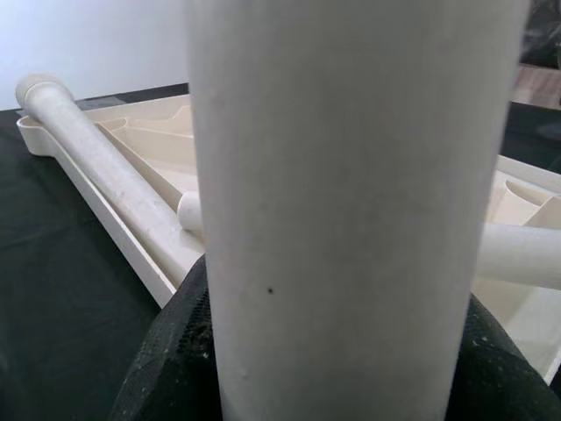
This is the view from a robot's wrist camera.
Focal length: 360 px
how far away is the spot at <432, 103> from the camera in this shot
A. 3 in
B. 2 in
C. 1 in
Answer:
B. 2 in
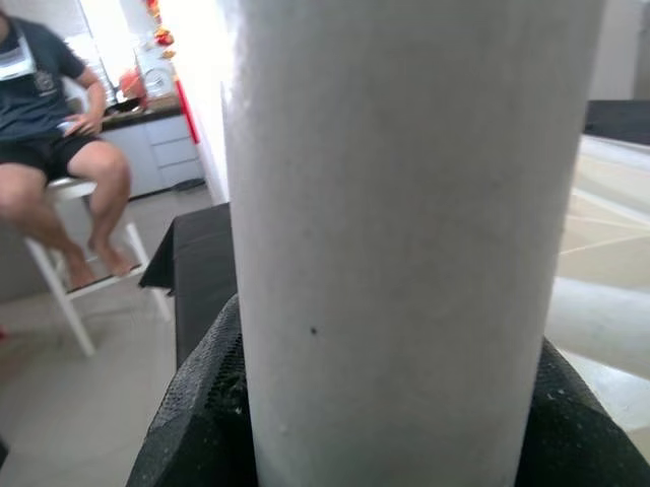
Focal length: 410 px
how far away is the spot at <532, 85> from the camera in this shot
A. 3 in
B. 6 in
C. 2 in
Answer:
C. 2 in
